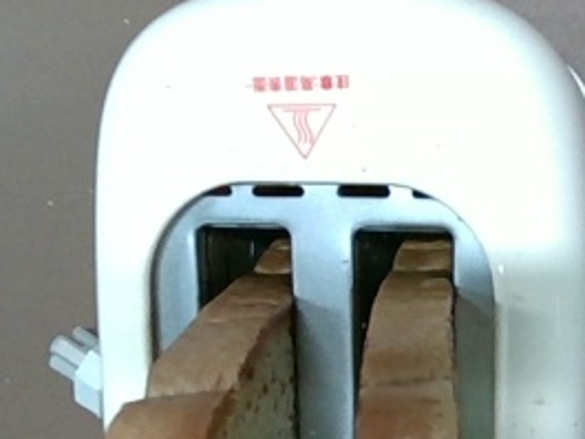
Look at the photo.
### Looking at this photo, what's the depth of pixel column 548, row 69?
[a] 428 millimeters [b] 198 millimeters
b

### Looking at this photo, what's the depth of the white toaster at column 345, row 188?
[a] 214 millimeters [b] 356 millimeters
a

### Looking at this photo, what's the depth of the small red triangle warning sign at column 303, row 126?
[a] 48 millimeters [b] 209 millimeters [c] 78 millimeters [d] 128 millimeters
b

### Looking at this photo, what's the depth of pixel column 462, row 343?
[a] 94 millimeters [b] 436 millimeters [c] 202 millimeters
c

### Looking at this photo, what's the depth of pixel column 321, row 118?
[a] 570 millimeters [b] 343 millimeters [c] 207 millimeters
c

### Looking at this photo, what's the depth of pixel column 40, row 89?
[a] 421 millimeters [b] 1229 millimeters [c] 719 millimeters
a

